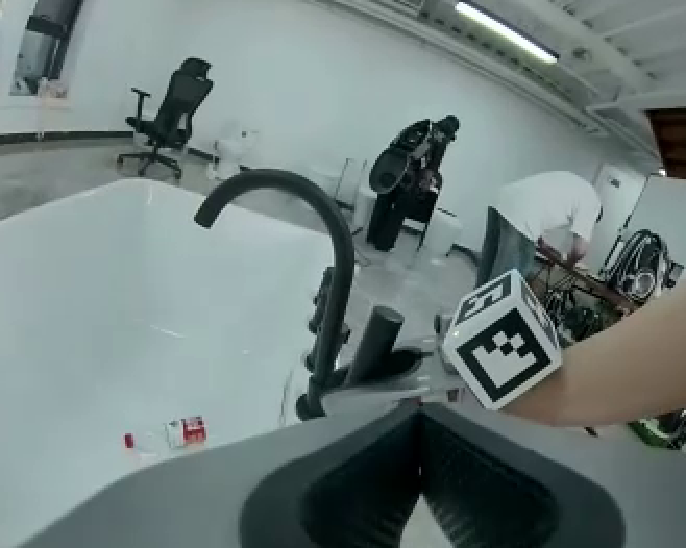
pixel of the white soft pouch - not in the image
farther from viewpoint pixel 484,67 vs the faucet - pixel 484,67
